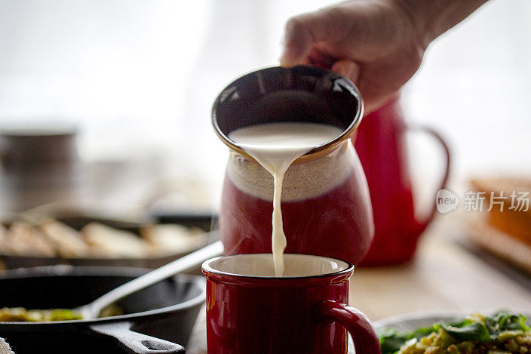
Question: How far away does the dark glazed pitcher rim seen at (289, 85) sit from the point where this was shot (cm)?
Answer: 60.8 centimeters or so.

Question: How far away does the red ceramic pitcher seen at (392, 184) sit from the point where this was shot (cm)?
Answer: 102.2 centimeters or so.

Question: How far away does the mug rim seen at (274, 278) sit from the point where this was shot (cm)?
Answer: 49.4 centimeters or so.

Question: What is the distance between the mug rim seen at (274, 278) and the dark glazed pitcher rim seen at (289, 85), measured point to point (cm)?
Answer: Best guess: 15.9 centimeters.

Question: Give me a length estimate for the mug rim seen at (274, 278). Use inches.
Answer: About 3.1 inches.

